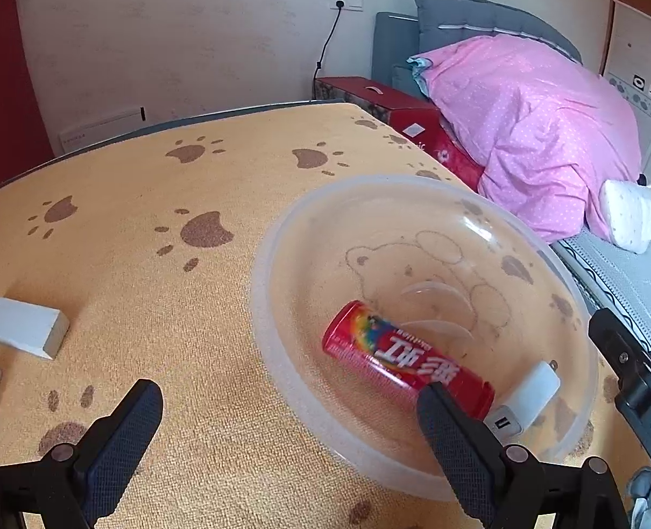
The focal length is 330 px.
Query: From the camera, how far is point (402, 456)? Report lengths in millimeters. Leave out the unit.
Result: 142
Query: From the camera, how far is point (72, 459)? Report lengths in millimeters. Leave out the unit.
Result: 53
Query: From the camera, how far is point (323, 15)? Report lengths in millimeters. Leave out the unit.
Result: 1212
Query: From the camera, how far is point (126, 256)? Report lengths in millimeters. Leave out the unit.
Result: 211
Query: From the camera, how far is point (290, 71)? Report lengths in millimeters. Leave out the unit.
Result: 1340
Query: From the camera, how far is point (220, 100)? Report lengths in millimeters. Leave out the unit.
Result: 1305
